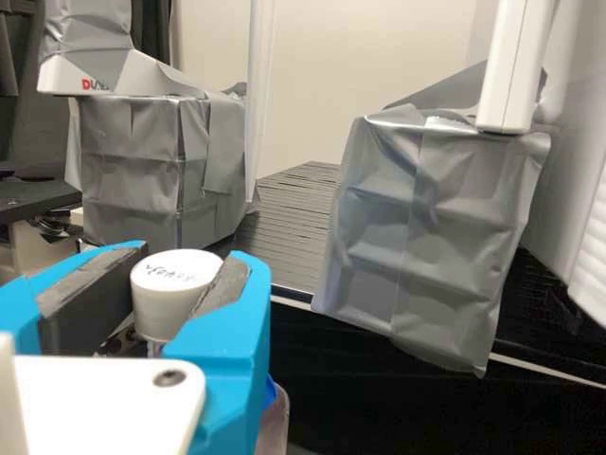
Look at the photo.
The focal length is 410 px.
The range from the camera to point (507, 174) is 7.0 inches.
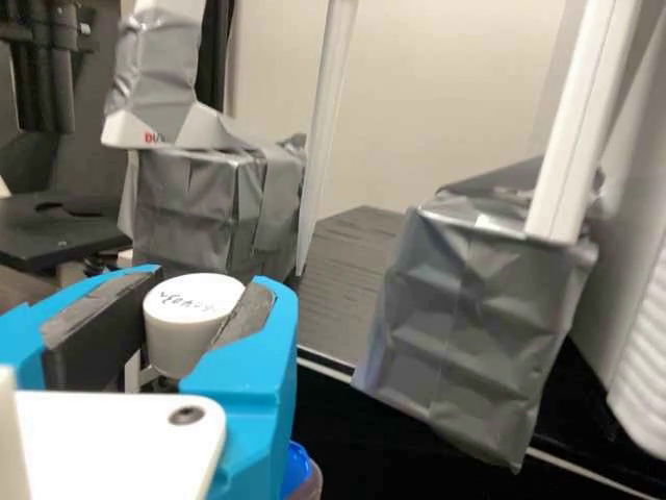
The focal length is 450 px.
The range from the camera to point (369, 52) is 40.3 inches.
